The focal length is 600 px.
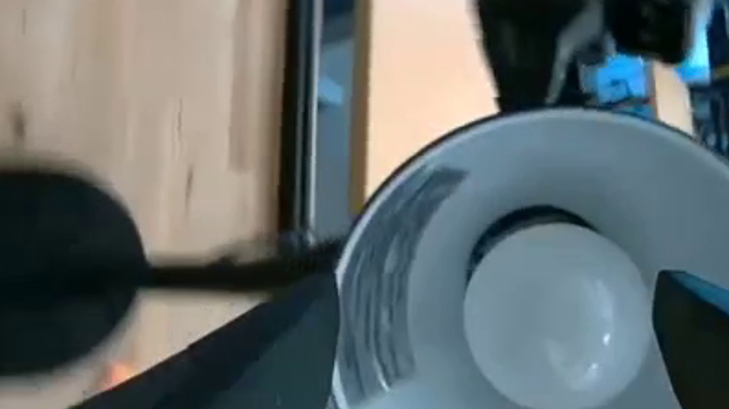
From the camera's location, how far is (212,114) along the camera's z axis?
487 millimetres

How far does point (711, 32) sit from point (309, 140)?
10.297 feet

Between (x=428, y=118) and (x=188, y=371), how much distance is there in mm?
714

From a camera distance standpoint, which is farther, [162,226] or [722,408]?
[162,226]

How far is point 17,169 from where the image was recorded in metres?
0.377

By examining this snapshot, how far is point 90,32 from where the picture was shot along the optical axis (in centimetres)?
41.7

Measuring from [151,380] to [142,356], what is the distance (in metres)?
0.386

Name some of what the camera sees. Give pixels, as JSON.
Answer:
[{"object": "lamp shade", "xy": [399, 285]}, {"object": "lightbulb", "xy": [564, 312]}]

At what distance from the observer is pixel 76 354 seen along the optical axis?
0.390 metres

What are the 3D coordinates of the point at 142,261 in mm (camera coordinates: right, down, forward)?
(-147, 38, 425)

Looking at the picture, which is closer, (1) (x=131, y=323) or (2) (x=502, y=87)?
(2) (x=502, y=87)

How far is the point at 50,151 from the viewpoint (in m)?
0.393

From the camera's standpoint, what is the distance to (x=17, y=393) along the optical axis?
0.368 metres

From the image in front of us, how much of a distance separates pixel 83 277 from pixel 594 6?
13.36 inches

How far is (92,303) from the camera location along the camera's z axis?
39.9 centimetres

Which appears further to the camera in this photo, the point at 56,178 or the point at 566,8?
the point at 56,178

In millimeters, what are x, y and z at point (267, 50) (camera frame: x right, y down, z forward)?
(-83, -136, 537)

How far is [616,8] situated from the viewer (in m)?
0.298
